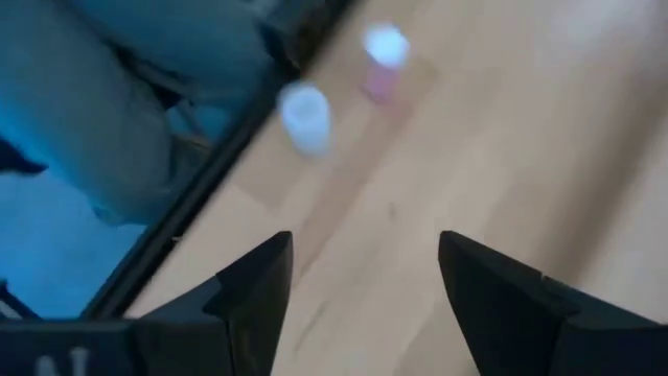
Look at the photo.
[request] Determine whether the spot at (492, 97) is located at a distance greater than 20 centimetres from the camera. Write 1 for yes and 0 for no.
[reply] 1
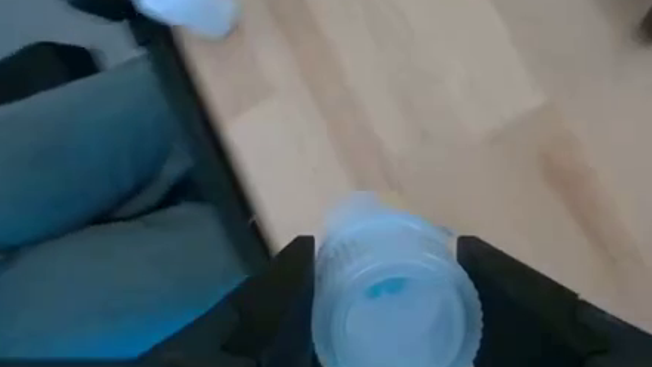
[request] Determine whether the spot at (506, 9) is located at a distance greater than 50 centimetres from the camera. Write 1 for yes and 0 for no.
[reply] 0
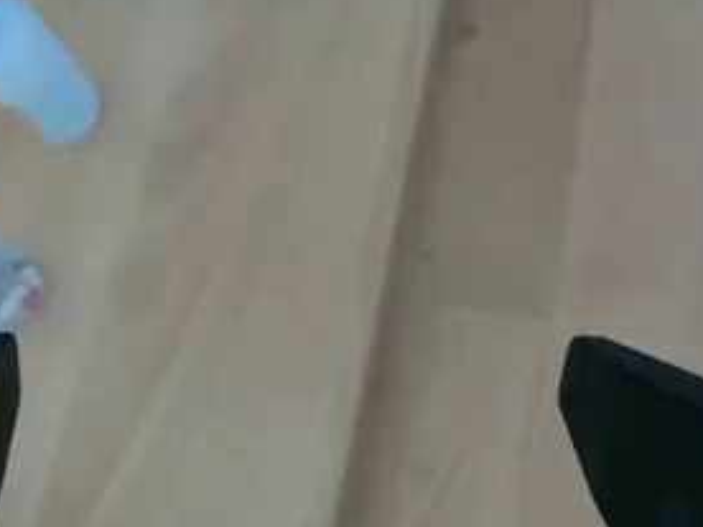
[request] Determine whether the spot at (398, 294) is located at a distance greater than 65 centimetres from the camera. Write 1 for yes and 0 for no.
[reply] 0
